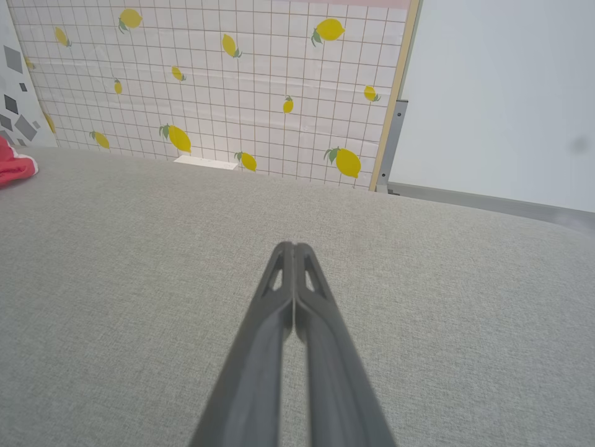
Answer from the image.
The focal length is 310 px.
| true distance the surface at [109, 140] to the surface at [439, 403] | 127.5 cm. |
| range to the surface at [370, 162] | 95.9 cm. |
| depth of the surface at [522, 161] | 102.6 cm. |
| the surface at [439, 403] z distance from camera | 22.4 cm. |
